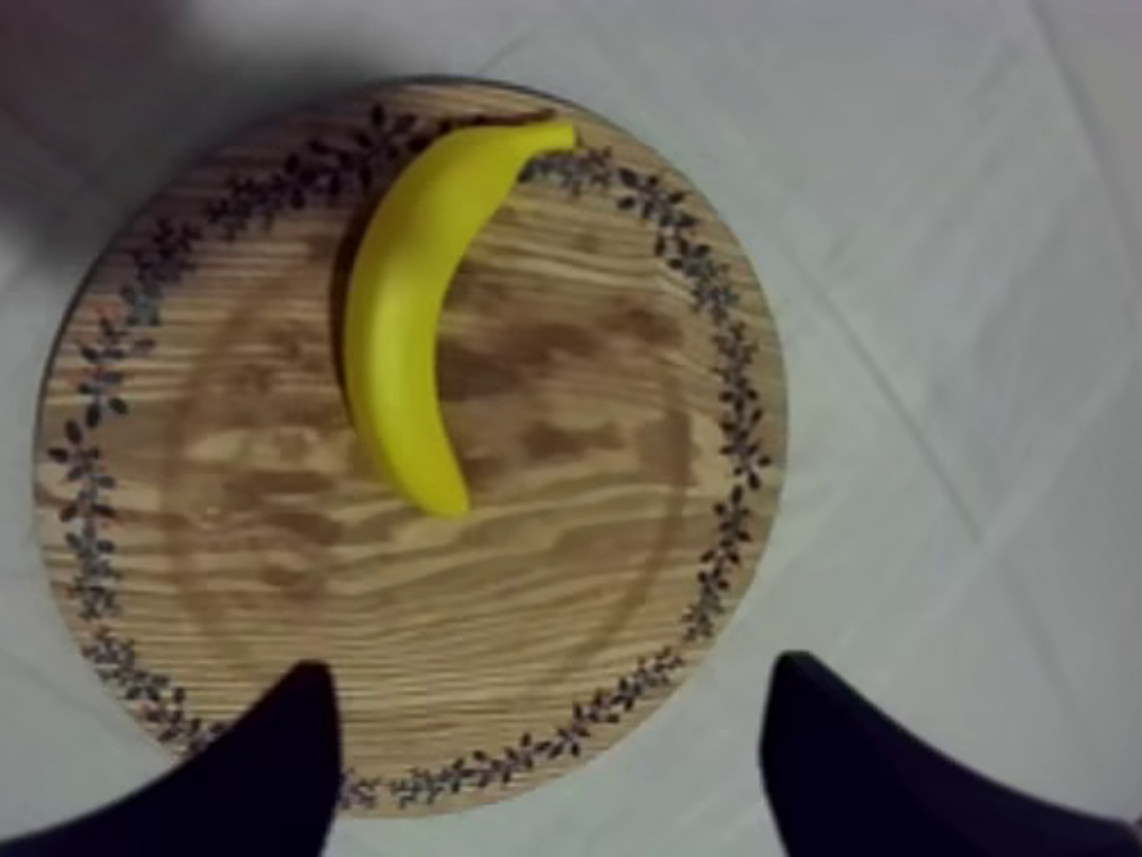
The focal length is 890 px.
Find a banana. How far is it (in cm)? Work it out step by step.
Position in the image: (406, 320)
Edges: (378, 468), (480, 125)
Apparent span = sqrt((480 - 378)^2 + (468 - 125)^2) = 358 px
Actual span ≈ 12.8 cm
Distance from the camera = focal length * actual span / apparent span = 890 * 12.8 / 358 = 31.8 cm
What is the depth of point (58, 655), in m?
0.316
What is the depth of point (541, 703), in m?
0.394
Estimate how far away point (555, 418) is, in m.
0.364
